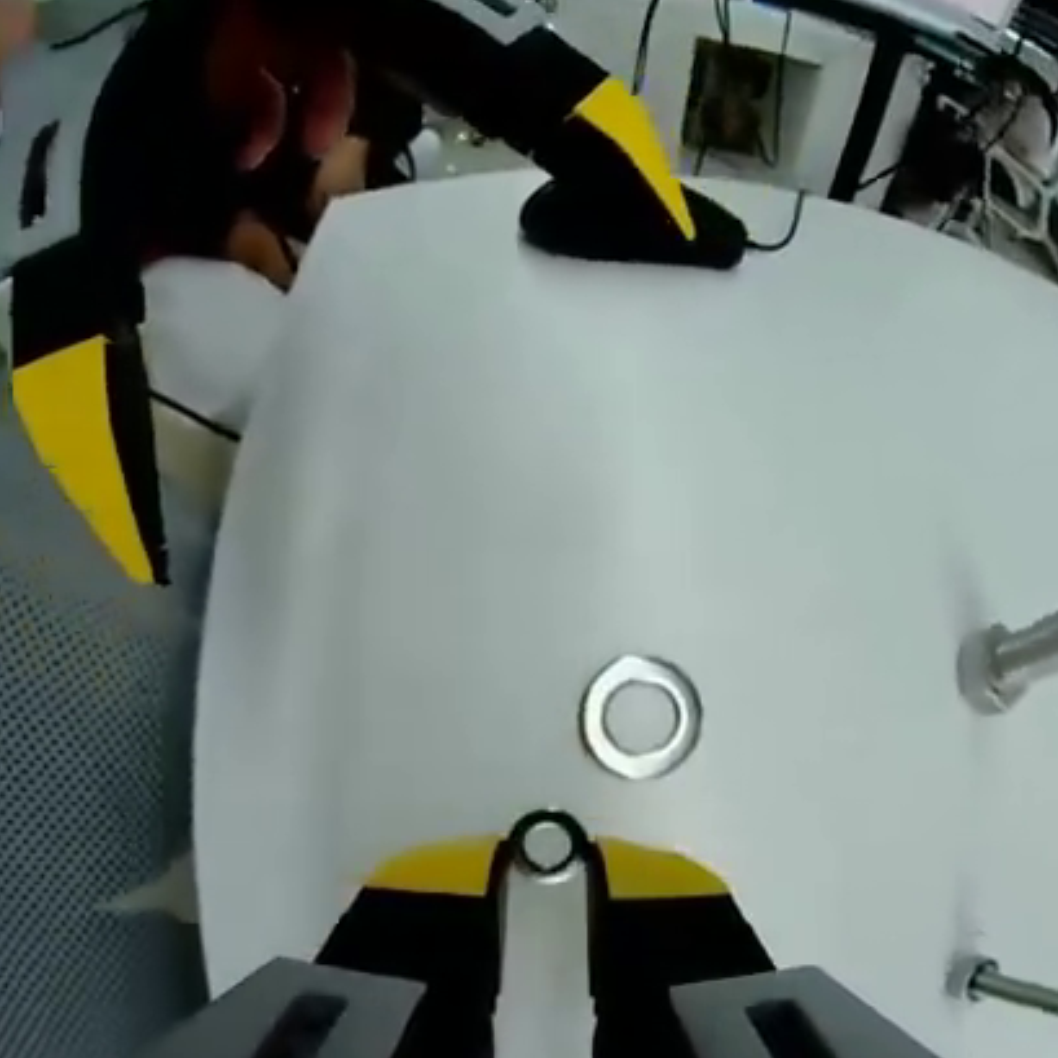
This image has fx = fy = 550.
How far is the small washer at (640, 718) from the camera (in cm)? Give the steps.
Actual size ~ 3.7 cm
Opposite edges: (640, 655), (640, 779)
Size in pixels = 779 - 655 = 124 px
Distance = focal length * actual size / size in pixels = 550 * 3.7 / 124 = 16.4 cm
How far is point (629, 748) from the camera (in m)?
0.153
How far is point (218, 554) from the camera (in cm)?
18.1
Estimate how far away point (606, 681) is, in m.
0.159
